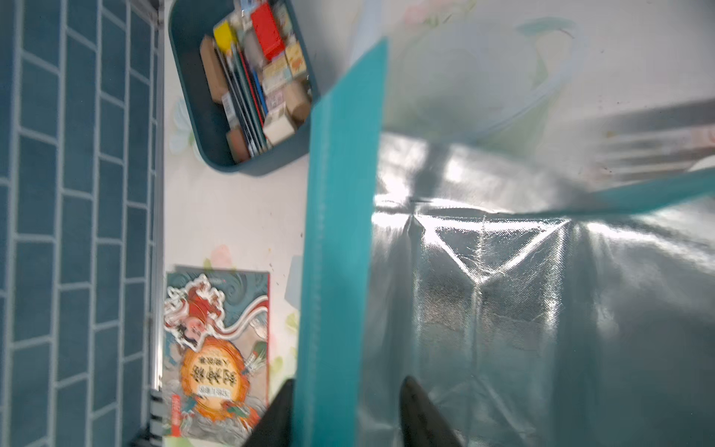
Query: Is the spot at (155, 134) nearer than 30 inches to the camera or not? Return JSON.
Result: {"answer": true}
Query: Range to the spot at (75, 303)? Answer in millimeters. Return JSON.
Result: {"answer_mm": 365}
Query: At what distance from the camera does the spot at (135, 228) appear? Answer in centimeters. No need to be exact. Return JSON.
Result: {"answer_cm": 44}
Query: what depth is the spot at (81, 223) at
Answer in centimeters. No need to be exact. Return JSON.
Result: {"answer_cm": 37}
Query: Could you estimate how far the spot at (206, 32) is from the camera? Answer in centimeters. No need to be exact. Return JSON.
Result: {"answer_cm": 36}
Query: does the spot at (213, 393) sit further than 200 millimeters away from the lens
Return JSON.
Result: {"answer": true}
